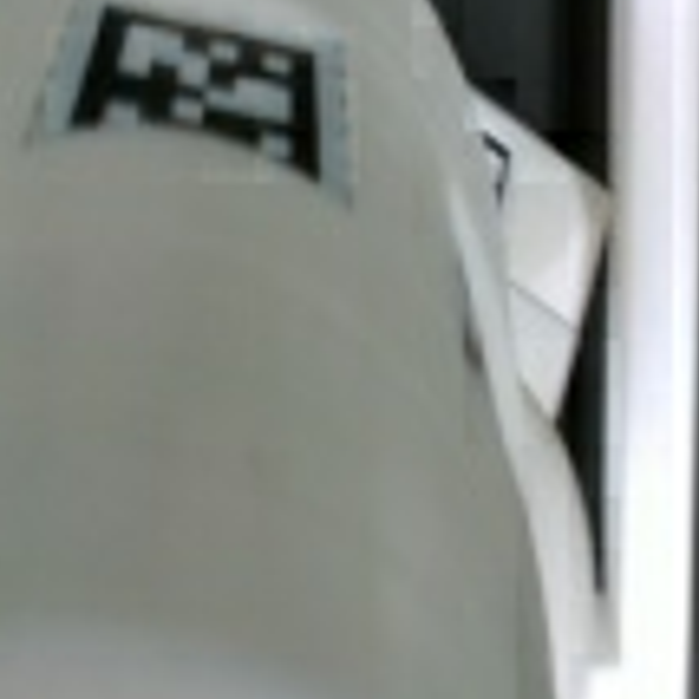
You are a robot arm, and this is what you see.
Guess how far the spot at (584,225) is from the lens. 29.9 cm from the camera.
What distance is the spot at (584,460) from the camera at? It's about 32.7 cm away.
How far back from the lens is the spot at (695,480)? 32.6 cm.
What is the distance between the camera and the spot at (689,114)? About 27.6 cm.
Estimate the distance between the camera and the spot at (623,349). Its depth is about 29.3 cm.
